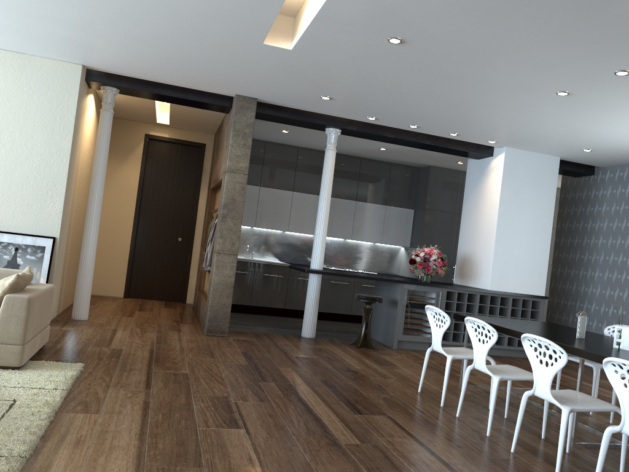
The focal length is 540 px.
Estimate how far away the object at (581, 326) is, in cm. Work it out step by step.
Endpoints: (582, 311), (581, 339)
True span ≈ 24.2 cm
Span in pixels = √((582 − 581)² + (339 − 311)²) = 28 px
Distance = focal length × true span / span in pixels = 540 × 24.2 / 28 = 466.7 cm
